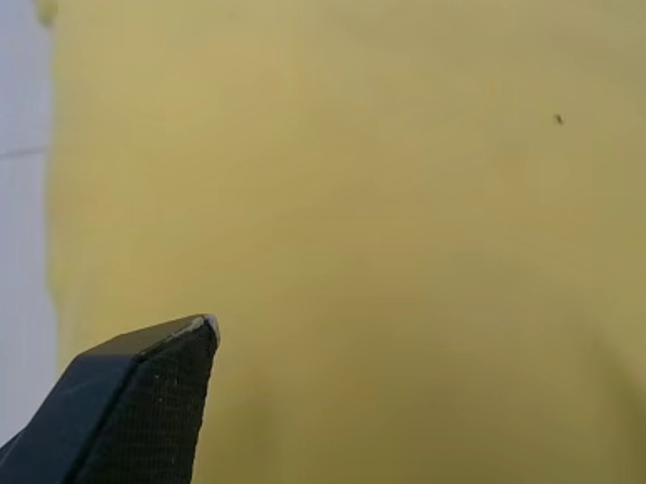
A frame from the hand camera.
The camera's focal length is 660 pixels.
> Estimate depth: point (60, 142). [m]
Maybe 0.187 m.
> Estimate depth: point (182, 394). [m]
Maybe 0.087 m.
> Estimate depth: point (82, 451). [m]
Maybe 0.062 m.
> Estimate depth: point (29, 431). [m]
Maybe 0.065 m.
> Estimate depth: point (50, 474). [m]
Maybe 0.060 m.
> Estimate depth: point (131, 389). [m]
Maybe 0.071 m.
